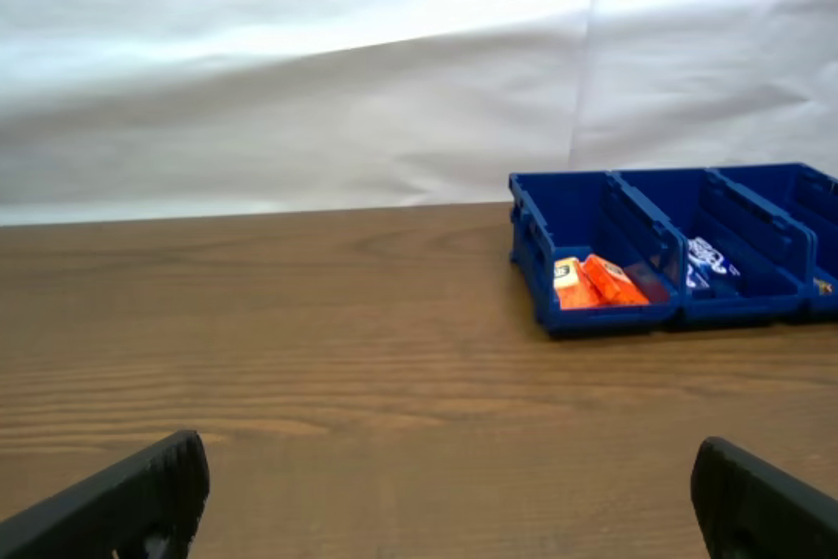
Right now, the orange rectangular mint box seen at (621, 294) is 32.1 cm from the gripper tips.
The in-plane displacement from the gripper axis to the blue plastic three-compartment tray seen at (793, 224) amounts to 24.7 cm to the right and 5.5 cm down.
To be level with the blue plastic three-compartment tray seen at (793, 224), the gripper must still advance 30.0 cm.
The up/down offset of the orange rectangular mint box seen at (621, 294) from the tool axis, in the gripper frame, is 10.7 cm down.
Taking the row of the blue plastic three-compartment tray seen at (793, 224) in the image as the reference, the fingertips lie below it.
